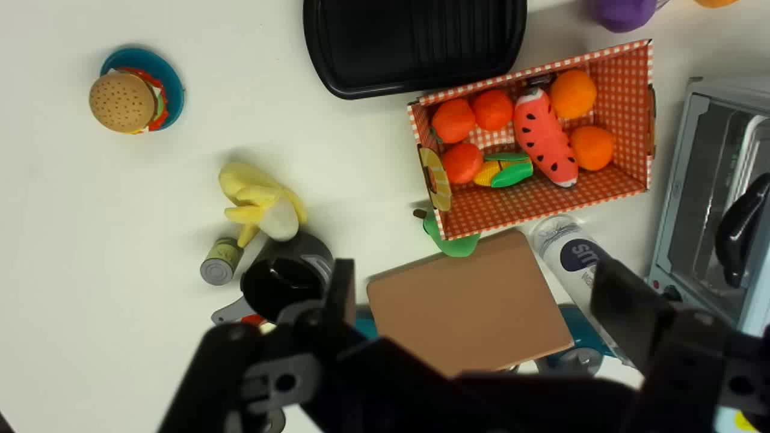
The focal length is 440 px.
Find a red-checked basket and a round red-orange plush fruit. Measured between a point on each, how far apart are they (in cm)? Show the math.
Red-checked basket: pixel (485, 208), depth ≈ 57.5 cm
Round red-orange plush fruit: pixel (453, 122), depth ≈ 54.1 cm
Gap across the image ≈ 11.5 cm
Depth gap = 57.5 - 54.1 = 3.4 cm
Distance = √(gap across the image² + depth gap²) = √(11.5² + 3.4²) = 12.0 cm
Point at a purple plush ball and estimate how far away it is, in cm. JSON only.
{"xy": [616, 21], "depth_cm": 49.2}
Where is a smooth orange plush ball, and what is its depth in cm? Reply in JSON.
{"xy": [573, 88], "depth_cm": 53.3}
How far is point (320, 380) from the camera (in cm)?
11.6
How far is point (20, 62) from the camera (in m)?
0.53
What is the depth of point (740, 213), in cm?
46.6
